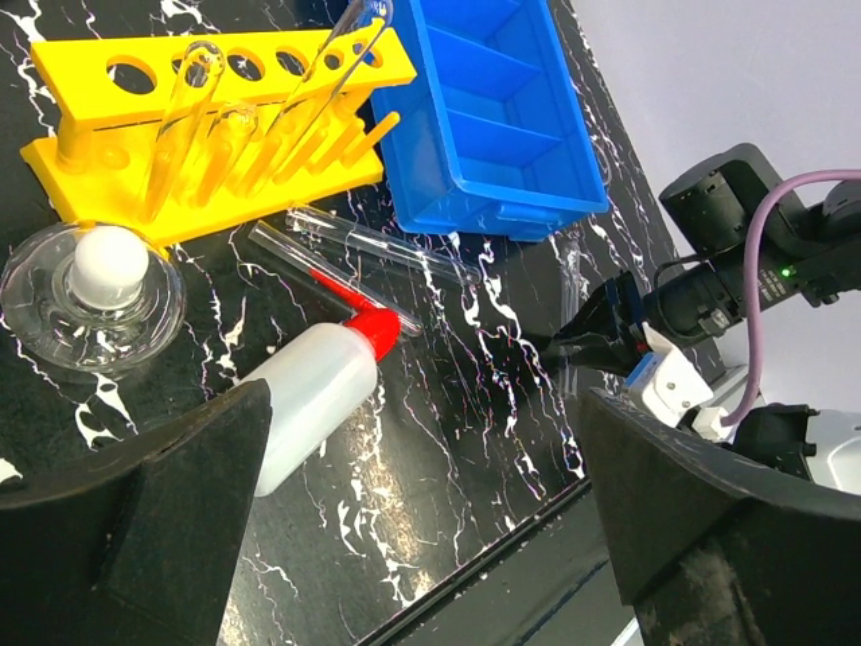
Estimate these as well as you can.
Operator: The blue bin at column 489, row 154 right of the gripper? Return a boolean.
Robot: true
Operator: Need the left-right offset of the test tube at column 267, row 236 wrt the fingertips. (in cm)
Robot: left by 11.5 centimeters
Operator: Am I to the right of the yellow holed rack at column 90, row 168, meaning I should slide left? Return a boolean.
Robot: true
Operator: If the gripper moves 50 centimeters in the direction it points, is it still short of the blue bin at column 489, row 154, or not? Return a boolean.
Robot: false
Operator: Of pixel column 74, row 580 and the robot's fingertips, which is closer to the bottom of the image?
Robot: pixel column 74, row 580
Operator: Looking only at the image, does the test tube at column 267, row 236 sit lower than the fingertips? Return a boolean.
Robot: false
